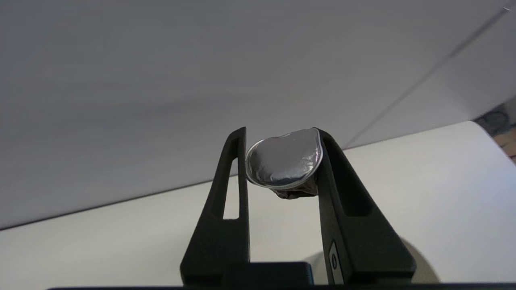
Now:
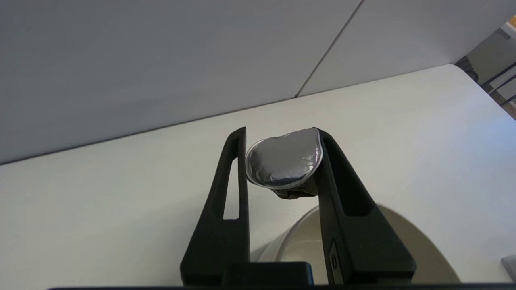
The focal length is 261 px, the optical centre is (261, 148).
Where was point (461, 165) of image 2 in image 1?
[467, 210]
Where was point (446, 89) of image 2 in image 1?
[463, 144]
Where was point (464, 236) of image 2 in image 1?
[461, 266]
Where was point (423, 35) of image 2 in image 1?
[442, 109]
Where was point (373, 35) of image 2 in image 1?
[402, 114]
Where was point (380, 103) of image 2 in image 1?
[405, 155]
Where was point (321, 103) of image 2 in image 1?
[359, 154]
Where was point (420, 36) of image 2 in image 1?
[439, 110]
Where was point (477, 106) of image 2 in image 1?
[490, 160]
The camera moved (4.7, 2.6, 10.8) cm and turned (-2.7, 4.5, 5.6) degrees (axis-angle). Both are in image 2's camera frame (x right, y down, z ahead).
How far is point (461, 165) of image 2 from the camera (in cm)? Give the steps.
Same point in image 1: (467, 210)
Lens distortion: small
With the camera's turn undone = (467, 210) rotated by (2.7, -4.5, -5.6) degrees = (438, 176)
Shift in x = 438 - 461 = -23 px
Pixels from centre = 438 - 261 = 177 px
Depth = (focal length * move right - pixels from centre * move ahead) / shift = (261 * 4.7 - 177 * 10.8) / (-23) = (1226.7 - 1911.6) / (-23) = -684.9 / (-23) = 29.8 cm
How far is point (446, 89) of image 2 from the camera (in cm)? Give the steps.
Same point in image 1: (463, 144)
Lens distortion: small
With the camera's turn undone = (463, 144) rotated by (2.7, -4.5, -5.6) degrees = (431, 115)
Shift in y = 115 - 89 = 26 px
Pixels from centre = 115 - 148 = -33 px
Depth = (focal length * move down - pixels from centre * move ahead) / shift = (261 * 2.6 - (-33) * 10.8) / 26 = (678.6 - (-356.4)) / 26 = 1035 / 26 = 39.8 cm
